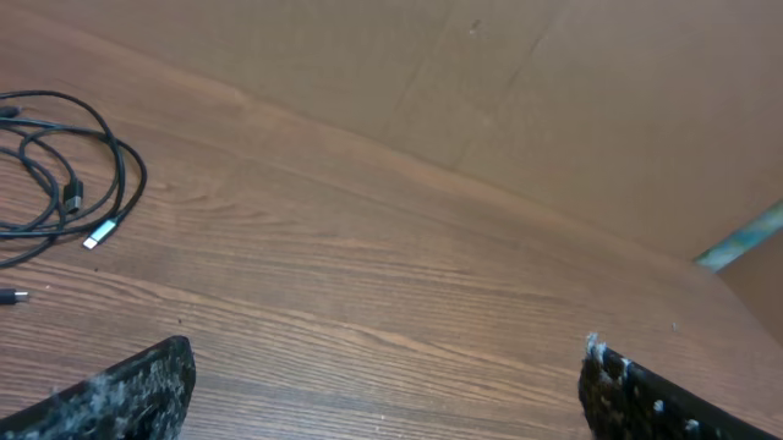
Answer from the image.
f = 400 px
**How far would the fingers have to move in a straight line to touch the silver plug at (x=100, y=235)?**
0.34 m.

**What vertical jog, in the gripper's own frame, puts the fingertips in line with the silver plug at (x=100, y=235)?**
Down 0.08 m.

